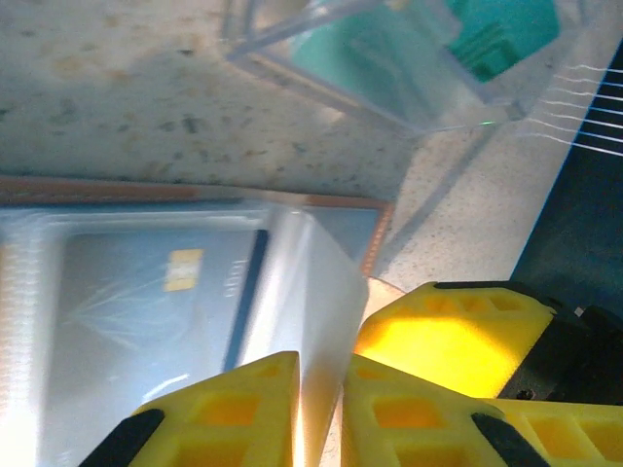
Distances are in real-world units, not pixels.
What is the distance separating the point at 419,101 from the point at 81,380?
0.461 ft

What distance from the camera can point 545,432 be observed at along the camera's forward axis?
0.08 metres

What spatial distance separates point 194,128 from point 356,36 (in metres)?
0.05

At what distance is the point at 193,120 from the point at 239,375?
0.198ft

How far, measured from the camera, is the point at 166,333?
9.4 cm

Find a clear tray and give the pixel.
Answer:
(389, 92)

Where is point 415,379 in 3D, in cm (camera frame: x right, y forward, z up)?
(2.0, 7.4, -2.9)

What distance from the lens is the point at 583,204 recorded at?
554mm

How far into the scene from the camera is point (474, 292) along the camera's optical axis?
5.35 inches

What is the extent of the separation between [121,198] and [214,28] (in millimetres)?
45

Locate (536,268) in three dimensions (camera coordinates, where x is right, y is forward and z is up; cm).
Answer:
(35.4, 59.0, -5.5)

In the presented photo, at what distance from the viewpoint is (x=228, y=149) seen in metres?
0.10

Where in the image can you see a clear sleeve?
[311,282]

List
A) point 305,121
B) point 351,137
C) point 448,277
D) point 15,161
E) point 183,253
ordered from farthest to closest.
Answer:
point 448,277
point 351,137
point 305,121
point 183,253
point 15,161

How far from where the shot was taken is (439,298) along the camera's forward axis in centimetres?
13.3

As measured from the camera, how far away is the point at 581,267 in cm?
56.0

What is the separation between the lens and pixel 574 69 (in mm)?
363

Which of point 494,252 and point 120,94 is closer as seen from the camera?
point 120,94

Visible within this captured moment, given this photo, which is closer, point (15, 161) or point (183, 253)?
point (15, 161)
